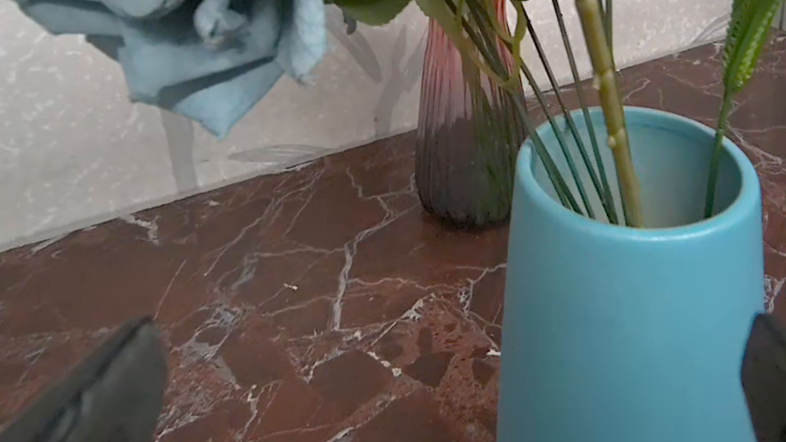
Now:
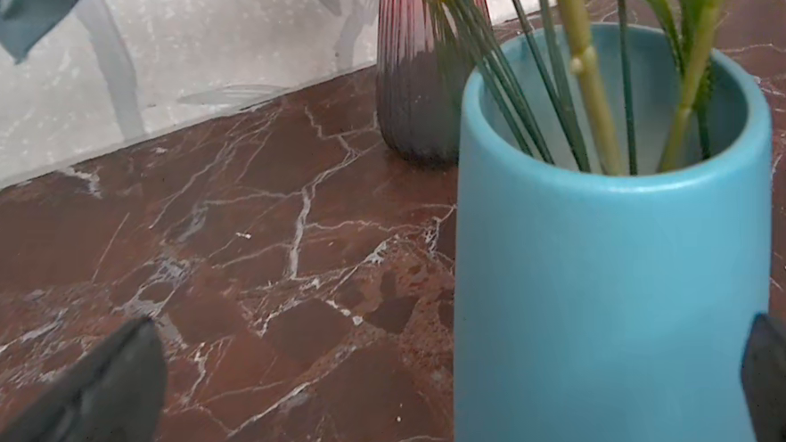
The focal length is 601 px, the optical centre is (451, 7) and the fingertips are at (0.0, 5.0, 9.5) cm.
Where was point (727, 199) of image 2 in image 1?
[729, 248]
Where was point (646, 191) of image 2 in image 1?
[663, 240]
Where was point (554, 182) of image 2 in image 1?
[589, 230]
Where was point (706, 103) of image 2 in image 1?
[716, 170]
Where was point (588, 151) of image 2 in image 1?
[616, 208]
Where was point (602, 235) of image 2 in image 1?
[628, 274]
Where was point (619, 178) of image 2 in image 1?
[641, 229]
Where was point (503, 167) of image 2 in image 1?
[548, 216]
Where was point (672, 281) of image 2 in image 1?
[684, 312]
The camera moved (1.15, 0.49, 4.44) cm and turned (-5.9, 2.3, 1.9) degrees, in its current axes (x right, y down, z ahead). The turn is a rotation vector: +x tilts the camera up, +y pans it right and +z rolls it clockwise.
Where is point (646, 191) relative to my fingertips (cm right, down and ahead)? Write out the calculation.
In image 1: (663, 240)
Lens distortion: small, but non-square pixels can throw off triangulation
Depth ~ 11.2 cm
Right of the camera ~ 3.6 cm
Down from the camera ~ 3.2 cm
Offset = (right, down, depth) - fingertips = (3.6, 3.2, 11.2) - (0.0, 5.0, 9.5) = (3.6, -1.8, 1.7) cm
Is that point where the fingertips would close? no
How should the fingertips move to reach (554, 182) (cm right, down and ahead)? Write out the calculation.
In image 1: (589, 230)
Lens distortion: small, but non-square pixels can throw off triangulation
Depth ~ 11.7 cm
Right of the camera ~ 2.0 cm
Down from the camera ~ 3.2 cm
Offset = (right, down, depth) - fingertips = (2.0, 3.2, 11.7) - (0.0, 5.0, 9.5) = (2.0, -1.8, 2.2) cm
Is that point where the fingertips would close? no
